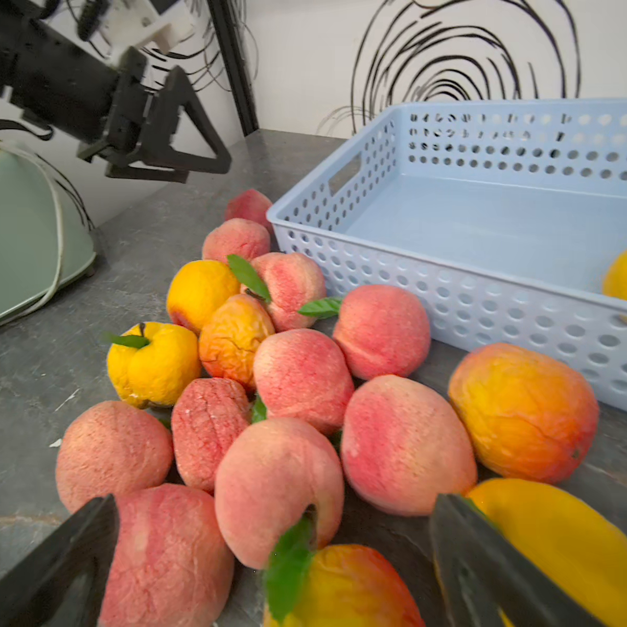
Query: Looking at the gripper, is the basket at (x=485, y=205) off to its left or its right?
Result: It's right for the basket at (x=485, y=205).
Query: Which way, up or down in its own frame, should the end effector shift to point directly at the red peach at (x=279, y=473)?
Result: It's down in the gripper's frame.
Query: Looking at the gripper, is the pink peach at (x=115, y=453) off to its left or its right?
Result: It's left for the pink peach at (x=115, y=453).
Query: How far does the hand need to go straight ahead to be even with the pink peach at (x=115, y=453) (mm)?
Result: Something like 92mm.
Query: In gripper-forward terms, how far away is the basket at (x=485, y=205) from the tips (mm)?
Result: Approximately 324mm.
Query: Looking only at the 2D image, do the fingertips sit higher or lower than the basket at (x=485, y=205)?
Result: In the 2D image, the fingertips appear lower than the basket at (x=485, y=205).
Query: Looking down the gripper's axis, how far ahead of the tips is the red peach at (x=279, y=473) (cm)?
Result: It's 5.2cm.
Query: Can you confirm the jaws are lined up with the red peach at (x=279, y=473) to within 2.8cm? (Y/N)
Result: N.
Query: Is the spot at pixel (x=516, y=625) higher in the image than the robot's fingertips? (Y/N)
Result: N.
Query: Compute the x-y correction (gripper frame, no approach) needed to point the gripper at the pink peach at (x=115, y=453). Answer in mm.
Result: Move the gripper 98mm left and 80mm down.
